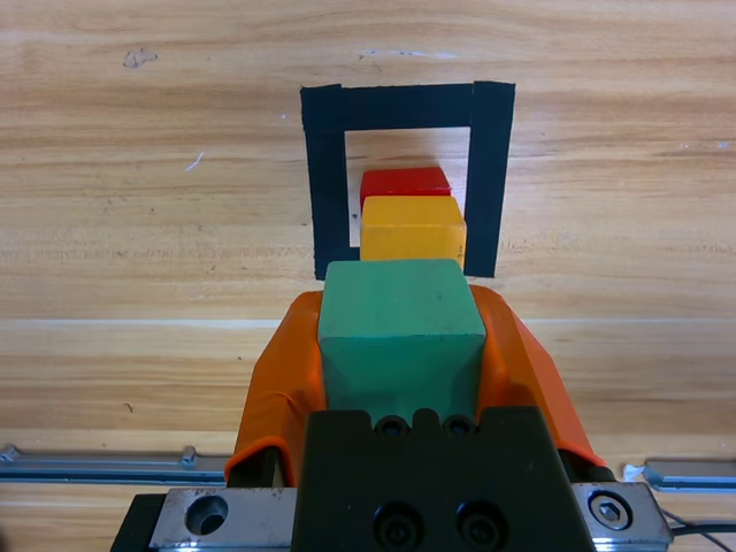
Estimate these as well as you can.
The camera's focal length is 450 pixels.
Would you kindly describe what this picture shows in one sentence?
A gripper with orange fingers holds a green cube, with a yellow block and a red block beyond it by a black square outline on a wooden surface.
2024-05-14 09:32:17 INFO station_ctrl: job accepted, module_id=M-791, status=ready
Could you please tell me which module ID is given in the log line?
M-791
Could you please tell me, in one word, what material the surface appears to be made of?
Wood
Between the spot at pixel 393,393 and the green cube at pixel 400,332, how far is it (centimeters)? A rough figure will do. Tell me briefly.
Around 2 cm.
Which object, the spot at pixel 393,393 or the spot at pixel 297,268, has more distance to the camera? Answer in a sentence.
My answer is the spot at pixel 297,268.
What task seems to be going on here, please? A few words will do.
Moving or stacking coloured blocks
How much deeper does the green cube at pixel 400,332 sit in the image than the spot at pixel 220,522 (centimeters)? A rough figure will do. Tell me briefly.
Around 4 cm deeper.
Which is closest to the camera between the spot at pixel 718,444 and the spot at pixel 549,388? Tell me briefly.
Looks like the spot at pixel 549,388.
